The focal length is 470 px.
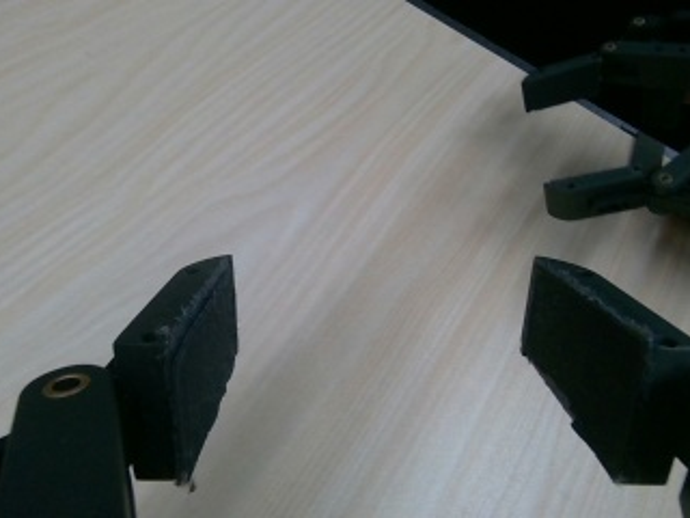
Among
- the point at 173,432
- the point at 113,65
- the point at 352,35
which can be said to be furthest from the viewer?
the point at 352,35

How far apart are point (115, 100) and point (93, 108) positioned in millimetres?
12

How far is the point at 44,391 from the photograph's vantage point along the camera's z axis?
0.209ft

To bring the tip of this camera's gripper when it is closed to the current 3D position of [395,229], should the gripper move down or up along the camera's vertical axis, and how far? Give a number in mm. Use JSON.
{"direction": "up", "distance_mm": 23}

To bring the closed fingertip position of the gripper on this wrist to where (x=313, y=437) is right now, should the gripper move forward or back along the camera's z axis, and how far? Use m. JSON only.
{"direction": "forward", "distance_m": 0.074}

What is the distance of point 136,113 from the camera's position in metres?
0.253

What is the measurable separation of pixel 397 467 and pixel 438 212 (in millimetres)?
134

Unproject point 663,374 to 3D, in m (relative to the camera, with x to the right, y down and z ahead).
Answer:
(0.046, 0.017, 0.068)

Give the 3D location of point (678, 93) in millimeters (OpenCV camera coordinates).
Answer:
(165, -82, 232)

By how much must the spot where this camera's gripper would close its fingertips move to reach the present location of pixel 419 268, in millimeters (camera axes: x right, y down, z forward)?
(29, -3, 124)

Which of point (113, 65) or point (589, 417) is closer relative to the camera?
point (589, 417)

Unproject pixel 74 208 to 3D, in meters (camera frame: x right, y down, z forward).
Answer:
(-0.127, -0.024, 0.216)

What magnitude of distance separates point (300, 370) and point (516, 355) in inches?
4.08

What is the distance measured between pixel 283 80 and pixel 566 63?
0.163 m

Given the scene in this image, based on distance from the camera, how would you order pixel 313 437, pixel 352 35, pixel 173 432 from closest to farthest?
pixel 173 432 → pixel 313 437 → pixel 352 35

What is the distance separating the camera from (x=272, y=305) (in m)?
0.212

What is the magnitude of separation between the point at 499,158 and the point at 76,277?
241 millimetres

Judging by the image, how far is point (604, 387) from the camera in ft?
0.253

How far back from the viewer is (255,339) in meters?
0.202

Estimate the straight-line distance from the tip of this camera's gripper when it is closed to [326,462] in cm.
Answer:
10.2

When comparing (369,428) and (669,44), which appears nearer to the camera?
(369,428)

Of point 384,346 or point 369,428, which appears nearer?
point 369,428

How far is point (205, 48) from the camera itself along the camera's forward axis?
29.0 cm

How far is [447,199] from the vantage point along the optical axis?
26.5 cm

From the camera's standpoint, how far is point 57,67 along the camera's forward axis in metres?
0.257

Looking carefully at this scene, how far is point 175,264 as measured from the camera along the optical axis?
0.212 meters

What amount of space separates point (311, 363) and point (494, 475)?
8.9cm
